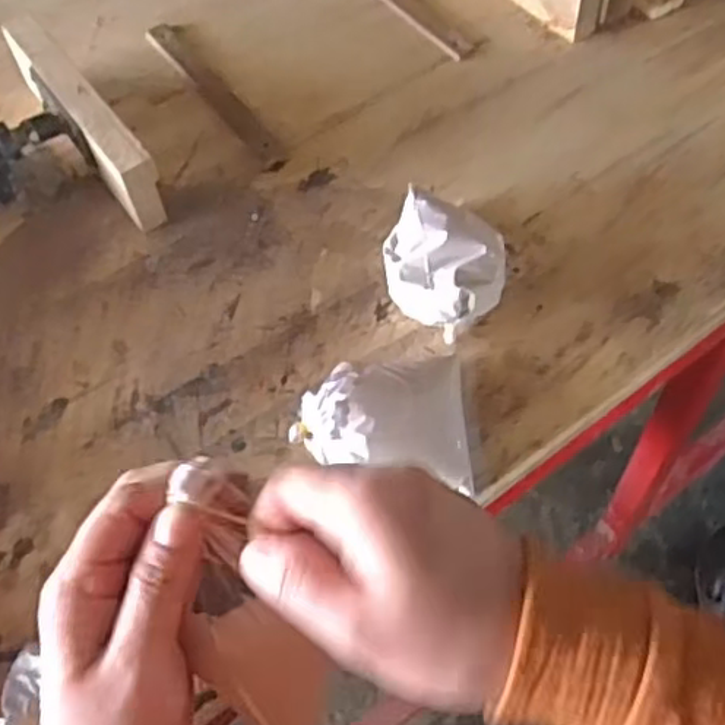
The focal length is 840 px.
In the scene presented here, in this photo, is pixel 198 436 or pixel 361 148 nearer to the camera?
pixel 198 436

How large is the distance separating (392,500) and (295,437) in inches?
14.12

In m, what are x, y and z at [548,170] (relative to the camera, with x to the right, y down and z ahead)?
(0.178, -0.183, 0.785)

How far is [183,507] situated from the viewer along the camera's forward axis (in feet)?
1.02

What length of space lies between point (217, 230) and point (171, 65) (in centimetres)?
23.6

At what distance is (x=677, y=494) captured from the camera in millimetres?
1410

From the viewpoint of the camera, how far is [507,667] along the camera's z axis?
0.27 meters

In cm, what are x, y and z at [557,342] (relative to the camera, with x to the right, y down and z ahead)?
(16.2, -1.7, 68.7)

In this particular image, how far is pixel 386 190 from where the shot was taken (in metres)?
0.77

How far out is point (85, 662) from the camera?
0.975 feet

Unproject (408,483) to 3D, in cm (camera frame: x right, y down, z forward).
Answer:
(1.6, 4.1, 28.6)

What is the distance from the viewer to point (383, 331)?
69.9cm

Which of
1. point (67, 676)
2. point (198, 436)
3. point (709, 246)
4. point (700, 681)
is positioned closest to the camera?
point (700, 681)

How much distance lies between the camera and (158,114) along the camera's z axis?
85.1 cm

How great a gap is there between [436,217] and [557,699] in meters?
0.48

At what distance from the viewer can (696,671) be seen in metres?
0.26

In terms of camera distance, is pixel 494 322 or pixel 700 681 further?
pixel 494 322

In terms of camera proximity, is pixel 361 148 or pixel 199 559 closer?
pixel 199 559

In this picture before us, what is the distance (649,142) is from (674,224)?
10.3 centimetres

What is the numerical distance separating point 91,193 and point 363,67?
0.30m

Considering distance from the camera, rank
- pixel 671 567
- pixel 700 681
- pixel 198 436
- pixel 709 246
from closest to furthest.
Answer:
pixel 700 681 < pixel 198 436 < pixel 709 246 < pixel 671 567

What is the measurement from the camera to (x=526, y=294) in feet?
2.35

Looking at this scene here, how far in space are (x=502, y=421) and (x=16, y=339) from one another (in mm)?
405
